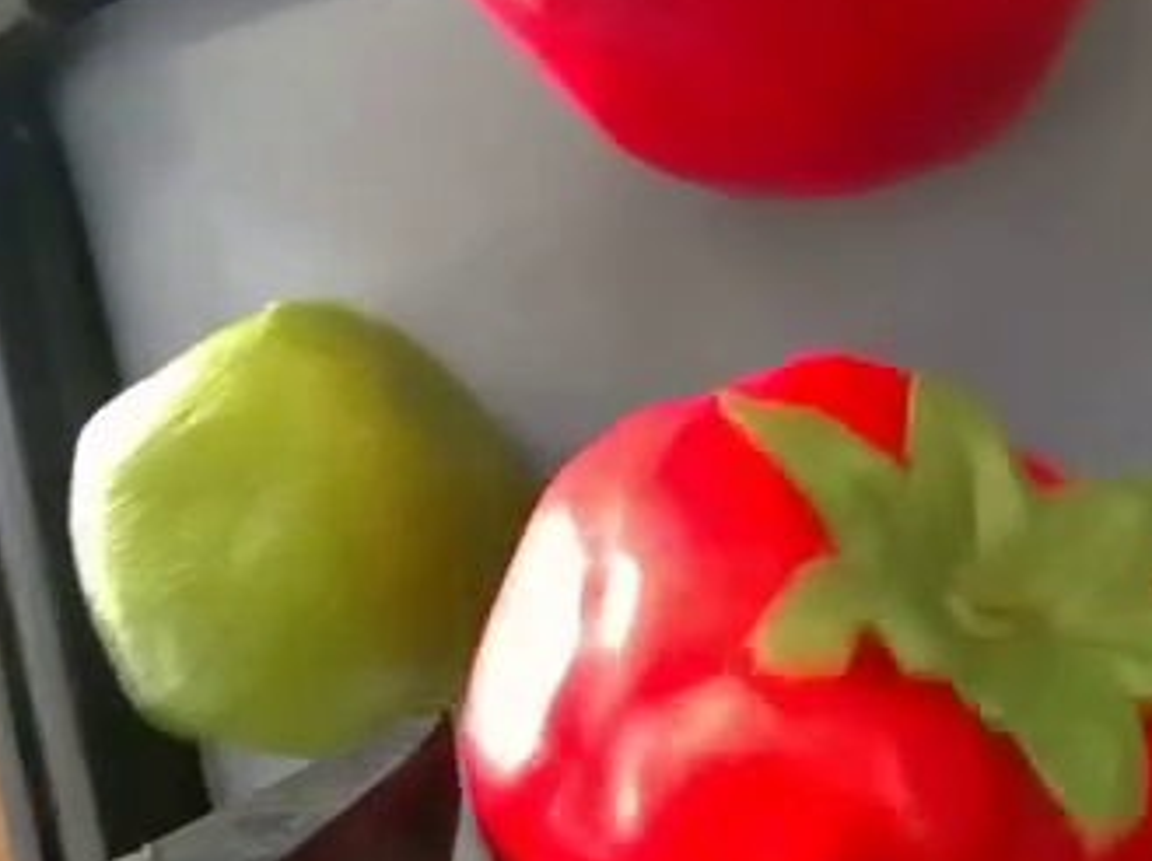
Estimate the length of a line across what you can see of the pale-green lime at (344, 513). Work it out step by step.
True size ≈ 5.0 cm
Opposite edges: (98, 636), (505, 433)
Apparent size = sqrt((505 - 98)^2 + (636 - 433)^2) = 455 px
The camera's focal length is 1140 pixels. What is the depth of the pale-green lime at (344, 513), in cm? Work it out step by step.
Distance = focal length * true size / apparent size = 1140 * 5.0 / 455 = 12.5 cm
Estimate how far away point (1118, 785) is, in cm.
7.4
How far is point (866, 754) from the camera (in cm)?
7.3
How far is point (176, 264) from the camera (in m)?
0.171
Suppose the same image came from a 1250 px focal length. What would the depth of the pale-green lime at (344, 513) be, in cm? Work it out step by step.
Distance = focal length * true size / apparent size = 1250 * 5.0 / 455 = 13.7 cm
